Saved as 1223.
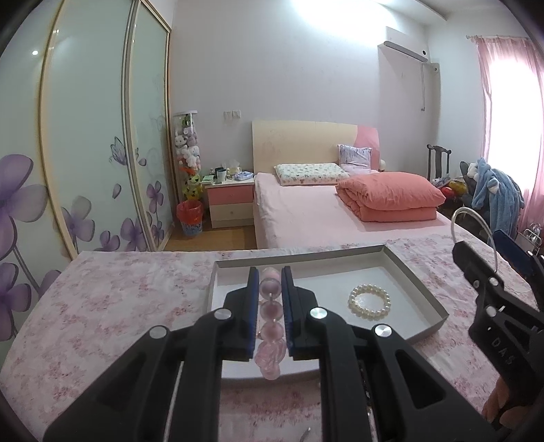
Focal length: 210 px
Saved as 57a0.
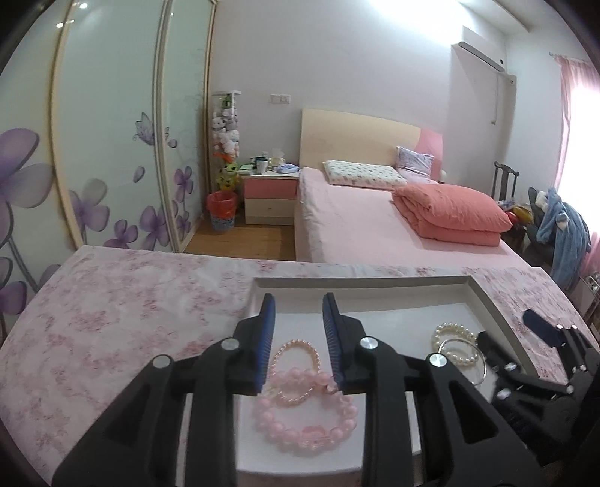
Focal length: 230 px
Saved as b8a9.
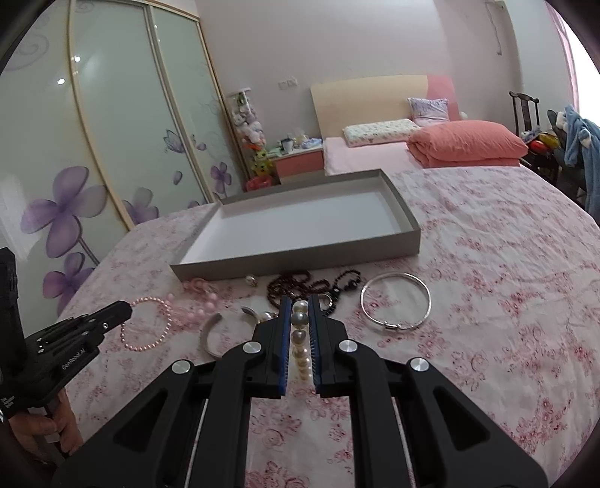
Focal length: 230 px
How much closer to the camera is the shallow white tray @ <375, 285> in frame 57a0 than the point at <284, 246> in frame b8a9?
4 cm
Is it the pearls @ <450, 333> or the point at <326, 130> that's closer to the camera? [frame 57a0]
The pearls @ <450, 333>
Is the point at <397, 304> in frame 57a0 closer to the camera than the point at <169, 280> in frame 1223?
Yes
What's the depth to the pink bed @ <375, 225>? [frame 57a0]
Around 117 cm
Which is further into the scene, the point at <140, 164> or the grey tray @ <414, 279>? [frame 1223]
The point at <140, 164>
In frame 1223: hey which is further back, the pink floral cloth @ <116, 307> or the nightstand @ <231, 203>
The nightstand
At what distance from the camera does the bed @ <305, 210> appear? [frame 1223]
Around 135 cm
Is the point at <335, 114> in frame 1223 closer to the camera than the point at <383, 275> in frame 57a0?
No
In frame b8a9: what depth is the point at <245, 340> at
Around 20 cm
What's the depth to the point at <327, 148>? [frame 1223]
Around 212 cm
